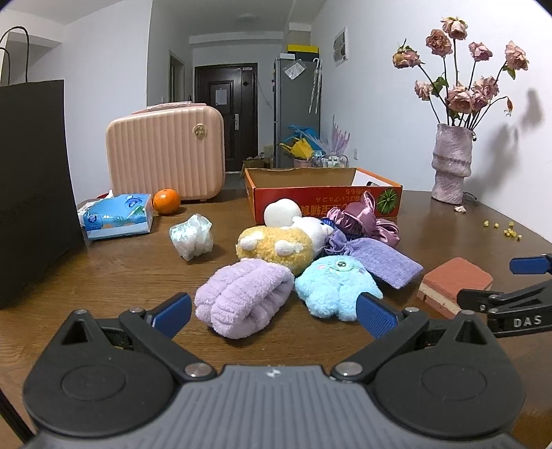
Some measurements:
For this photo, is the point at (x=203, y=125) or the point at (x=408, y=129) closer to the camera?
the point at (x=203, y=125)
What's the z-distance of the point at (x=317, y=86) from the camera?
roughly 108.3 inches
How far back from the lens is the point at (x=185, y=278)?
roughly 12.5 inches
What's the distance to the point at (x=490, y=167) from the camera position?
roughly 25.2 inches
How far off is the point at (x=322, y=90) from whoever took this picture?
roughly 105.7 inches
